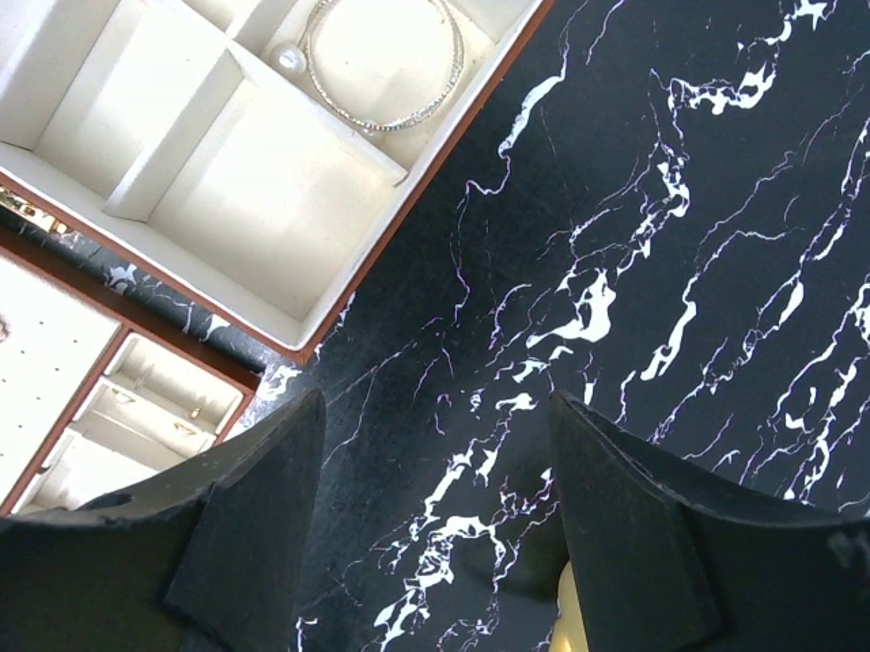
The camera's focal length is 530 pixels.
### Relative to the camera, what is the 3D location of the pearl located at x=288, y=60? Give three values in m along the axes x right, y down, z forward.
(-0.064, -0.114, 0.222)

